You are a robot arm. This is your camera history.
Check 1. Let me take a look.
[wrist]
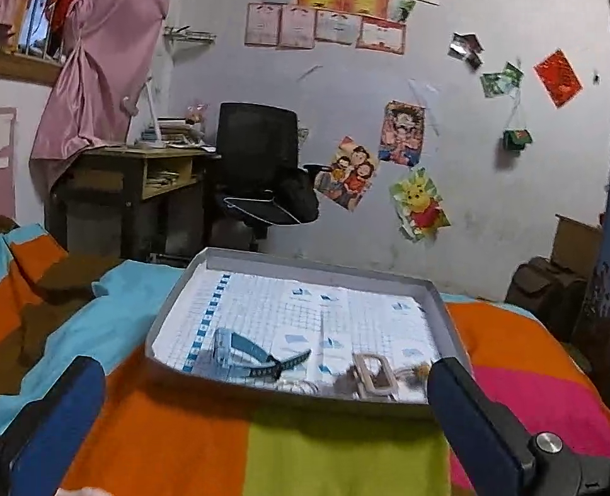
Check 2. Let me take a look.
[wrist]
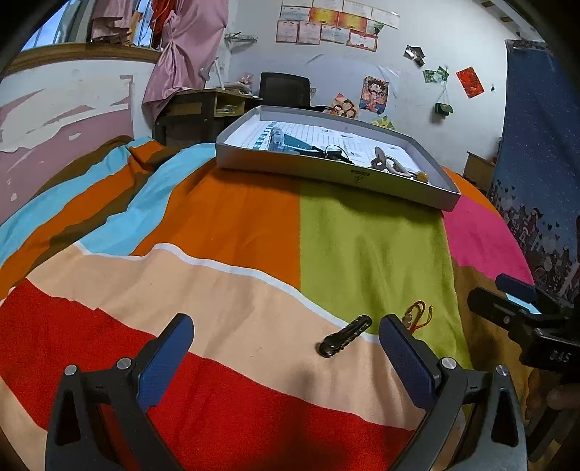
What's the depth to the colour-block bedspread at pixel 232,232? around 0.21 m
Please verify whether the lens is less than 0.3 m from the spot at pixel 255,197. yep
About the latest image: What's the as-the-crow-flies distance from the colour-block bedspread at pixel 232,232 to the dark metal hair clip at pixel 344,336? around 0.14 m
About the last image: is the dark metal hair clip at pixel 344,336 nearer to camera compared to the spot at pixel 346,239 yep
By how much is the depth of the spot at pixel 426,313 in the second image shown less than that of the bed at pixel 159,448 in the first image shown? 0.10 m
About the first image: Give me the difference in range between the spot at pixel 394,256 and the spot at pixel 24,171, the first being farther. around 1.37 m
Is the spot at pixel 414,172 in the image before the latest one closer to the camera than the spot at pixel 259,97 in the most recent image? nope
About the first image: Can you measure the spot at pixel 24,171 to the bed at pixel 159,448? around 1.07 m
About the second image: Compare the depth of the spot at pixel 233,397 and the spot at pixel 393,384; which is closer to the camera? the spot at pixel 233,397
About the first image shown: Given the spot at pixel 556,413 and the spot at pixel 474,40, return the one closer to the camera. the spot at pixel 556,413
